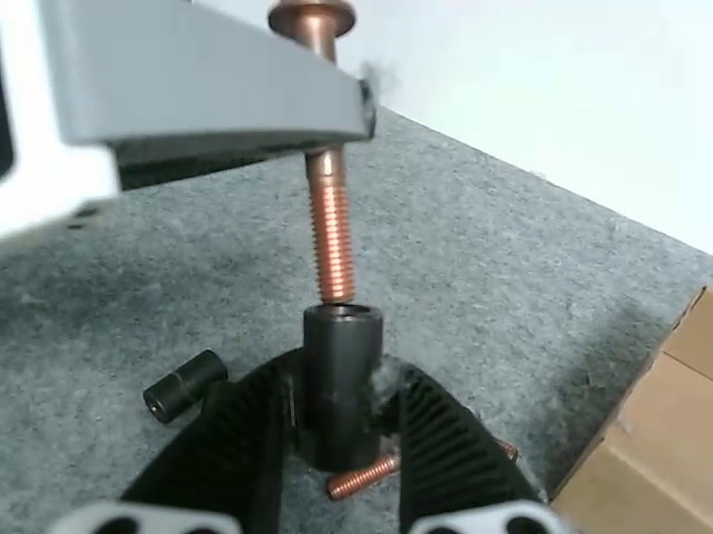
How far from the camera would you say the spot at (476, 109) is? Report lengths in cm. roughly 49 cm
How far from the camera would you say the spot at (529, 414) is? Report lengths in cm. roughly 26 cm
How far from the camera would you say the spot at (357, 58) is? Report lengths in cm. roughly 56 cm
